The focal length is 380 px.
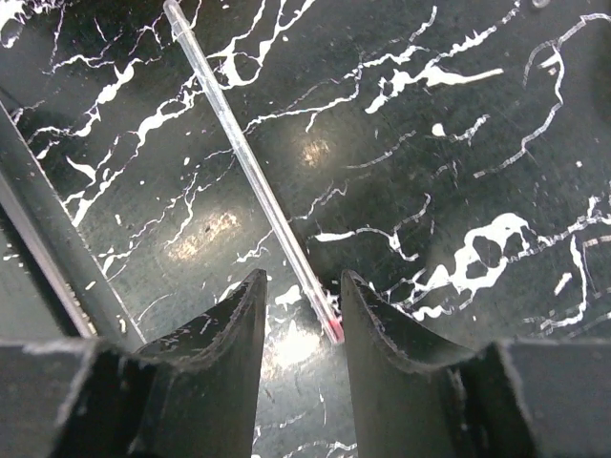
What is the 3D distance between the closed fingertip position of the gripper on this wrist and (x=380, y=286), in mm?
53

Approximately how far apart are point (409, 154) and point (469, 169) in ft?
0.095

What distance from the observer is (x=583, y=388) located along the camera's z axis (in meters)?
0.032

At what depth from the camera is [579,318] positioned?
16.8 cm

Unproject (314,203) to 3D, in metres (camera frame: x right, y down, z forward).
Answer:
(0.003, -0.015, 0.192)

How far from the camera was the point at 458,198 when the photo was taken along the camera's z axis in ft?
0.584

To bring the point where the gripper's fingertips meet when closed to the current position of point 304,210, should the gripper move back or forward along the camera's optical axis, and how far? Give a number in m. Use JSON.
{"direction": "forward", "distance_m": 0.044}

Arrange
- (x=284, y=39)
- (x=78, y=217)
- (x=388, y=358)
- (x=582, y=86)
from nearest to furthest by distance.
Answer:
(x=388, y=358), (x=582, y=86), (x=284, y=39), (x=78, y=217)

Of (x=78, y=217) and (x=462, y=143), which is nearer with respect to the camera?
(x=462, y=143)

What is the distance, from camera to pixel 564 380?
0.032m

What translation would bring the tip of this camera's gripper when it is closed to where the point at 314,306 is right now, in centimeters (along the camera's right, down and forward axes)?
(0.4, 1.9, 4.4)

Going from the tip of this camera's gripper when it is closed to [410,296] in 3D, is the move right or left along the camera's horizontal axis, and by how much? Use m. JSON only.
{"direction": "right", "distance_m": 0.051}

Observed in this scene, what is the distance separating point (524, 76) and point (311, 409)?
0.634 ft

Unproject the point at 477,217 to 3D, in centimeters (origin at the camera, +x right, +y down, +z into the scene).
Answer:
(8.0, -0.8, 17.6)

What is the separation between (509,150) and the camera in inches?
6.82

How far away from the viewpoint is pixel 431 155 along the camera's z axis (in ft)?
0.591

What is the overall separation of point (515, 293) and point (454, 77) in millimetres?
106

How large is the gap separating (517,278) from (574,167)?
0.056 m

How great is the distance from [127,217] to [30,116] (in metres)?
0.092

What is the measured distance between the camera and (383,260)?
0.185 metres

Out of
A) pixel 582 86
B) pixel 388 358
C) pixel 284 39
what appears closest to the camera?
pixel 388 358

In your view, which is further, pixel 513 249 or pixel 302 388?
pixel 302 388

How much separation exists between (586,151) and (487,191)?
4.6 centimetres

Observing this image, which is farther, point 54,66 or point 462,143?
point 54,66

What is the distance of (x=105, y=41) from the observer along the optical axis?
0.215 meters

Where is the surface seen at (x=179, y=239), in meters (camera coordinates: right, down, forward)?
(-0.072, 0.004, 0.208)

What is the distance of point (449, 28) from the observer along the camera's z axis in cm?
17.8
